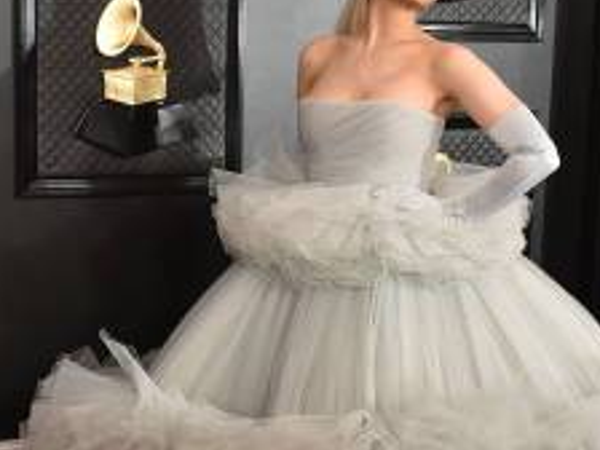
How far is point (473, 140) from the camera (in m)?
4.105
